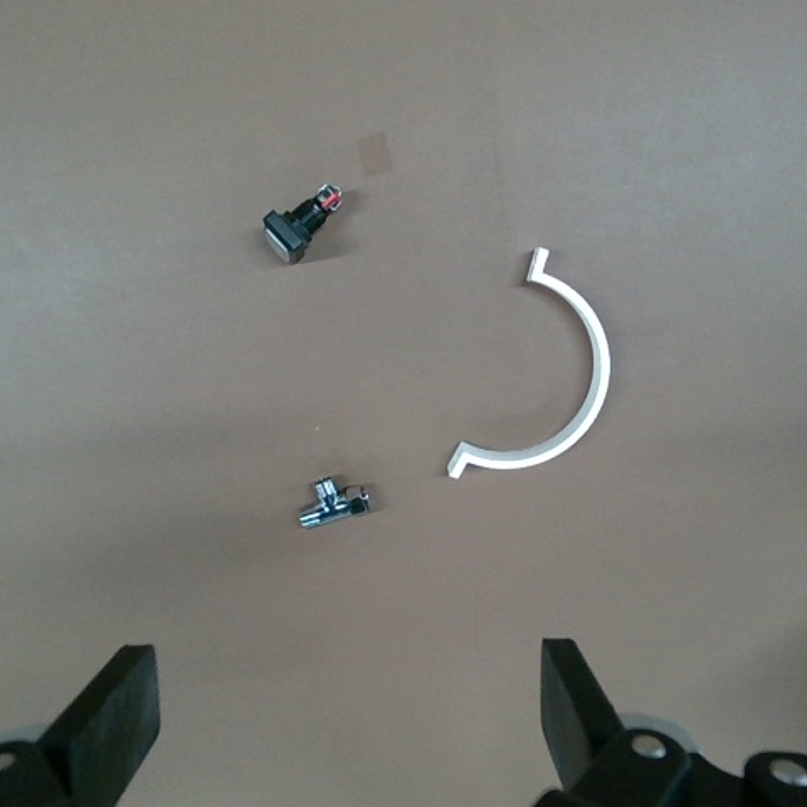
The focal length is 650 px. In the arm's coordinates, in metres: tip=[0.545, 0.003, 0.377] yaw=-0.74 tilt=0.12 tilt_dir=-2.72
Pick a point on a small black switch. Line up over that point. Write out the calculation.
Small black switch: pixel (300, 226)
Where the gripper would land: (402, 395)
Error right in the image ~ -0.073 m
Error up in the image ~ 0.133 m
Image right, in the arm's axes = (cos(yaw), sin(yaw)) = (cos(-0.74), sin(-0.74)) = (0.738, -0.674)
Image up, in the arm's axes = (-sin(yaw), cos(yaw)) = (0.674, 0.738)
Move = error right * image right + error up * image up = -0.073 * (0.738, -0.674) + 0.133 * (0.674, 0.738) = (0.036, 0.147) m
Target = tip + move = (0.545, 0.003) + (0.036, 0.147) = (0.581, 0.150) m
Distance to move = sqrt(0.036**2 + 0.147**2) = 0.151 m
Lined up before the move (within 0.02 m)? 0.151 >= 0.02, so no
